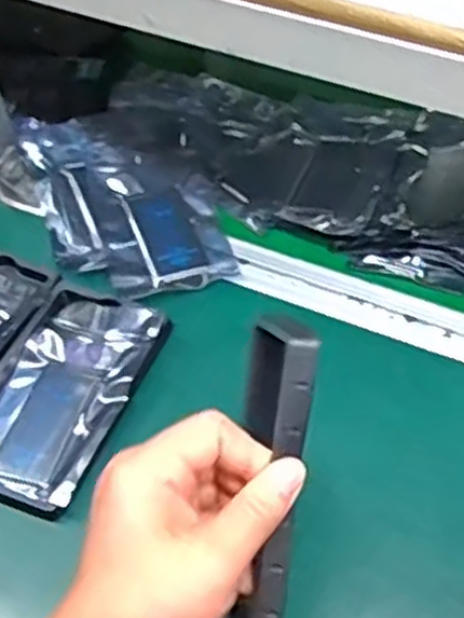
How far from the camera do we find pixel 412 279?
0.61 m

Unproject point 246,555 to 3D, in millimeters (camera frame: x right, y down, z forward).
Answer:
(6, 95, 321)

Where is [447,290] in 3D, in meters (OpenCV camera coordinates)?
(0.161, -0.014, 0.603)

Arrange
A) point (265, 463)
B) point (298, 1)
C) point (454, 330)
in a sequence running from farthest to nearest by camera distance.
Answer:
1. point (454, 330)
2. point (298, 1)
3. point (265, 463)

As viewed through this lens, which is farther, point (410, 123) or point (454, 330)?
point (410, 123)

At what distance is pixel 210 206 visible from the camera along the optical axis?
66.7cm

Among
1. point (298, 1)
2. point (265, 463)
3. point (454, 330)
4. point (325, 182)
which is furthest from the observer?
point (325, 182)

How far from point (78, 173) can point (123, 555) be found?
0.41 metres

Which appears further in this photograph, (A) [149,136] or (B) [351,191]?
(A) [149,136]

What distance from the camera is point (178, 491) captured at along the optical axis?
33.3 cm

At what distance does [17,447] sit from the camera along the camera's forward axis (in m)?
0.55

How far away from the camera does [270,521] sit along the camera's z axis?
0.33 meters

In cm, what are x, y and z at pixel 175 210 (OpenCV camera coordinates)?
(-4.4, -7.8, 66.3)

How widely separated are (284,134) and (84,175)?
0.17 metres

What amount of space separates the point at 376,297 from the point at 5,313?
0.27 meters

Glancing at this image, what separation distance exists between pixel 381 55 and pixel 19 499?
0.35 meters

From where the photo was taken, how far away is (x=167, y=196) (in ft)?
2.20

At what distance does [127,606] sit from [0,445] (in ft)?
0.88

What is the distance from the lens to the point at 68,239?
2.117ft

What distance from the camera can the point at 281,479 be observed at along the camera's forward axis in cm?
34.0

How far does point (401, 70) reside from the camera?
488 mm

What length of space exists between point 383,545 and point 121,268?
27.5 centimetres

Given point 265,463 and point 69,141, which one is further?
point 69,141
